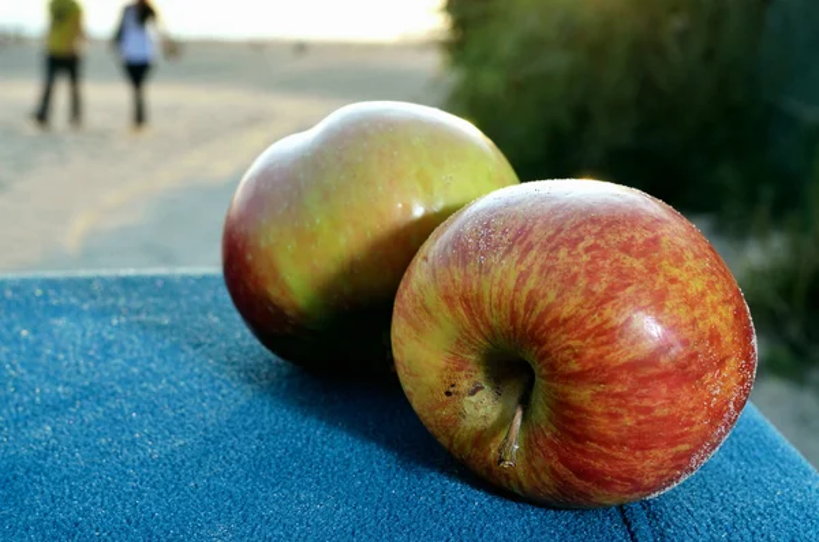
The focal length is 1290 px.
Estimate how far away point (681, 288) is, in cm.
26.3
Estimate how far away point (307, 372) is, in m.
0.36
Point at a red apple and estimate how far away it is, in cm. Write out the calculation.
Location: (575, 343)
Opposite edges: (397, 294), (747, 392)
Size in the image = √((747 - 397)² + (392 - 294)²) = 363 px
True size ≈ 7.5 cm
Distance = focal length · true size / size in the image = 1290 · 7.5 / 363 = 26.7 cm
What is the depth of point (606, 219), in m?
0.27
